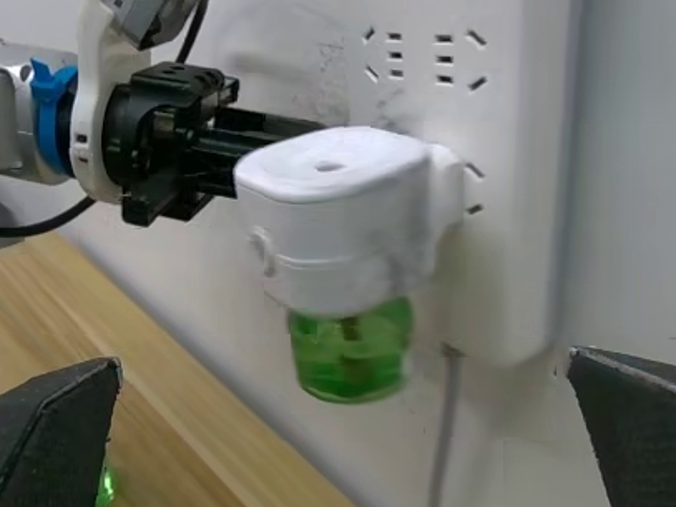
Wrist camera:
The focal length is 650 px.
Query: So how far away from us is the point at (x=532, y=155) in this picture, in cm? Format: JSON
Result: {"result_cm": 21.8}
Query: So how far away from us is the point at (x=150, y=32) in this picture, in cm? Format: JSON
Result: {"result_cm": 24.8}
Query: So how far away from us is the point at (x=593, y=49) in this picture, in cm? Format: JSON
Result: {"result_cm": 22.1}
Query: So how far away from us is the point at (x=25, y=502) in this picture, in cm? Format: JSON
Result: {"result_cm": 6.4}
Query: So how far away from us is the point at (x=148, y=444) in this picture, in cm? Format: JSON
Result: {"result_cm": 42.0}
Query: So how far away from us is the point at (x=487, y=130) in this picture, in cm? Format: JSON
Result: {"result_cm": 22.3}
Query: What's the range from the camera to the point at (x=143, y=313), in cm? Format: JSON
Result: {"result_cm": 55.1}
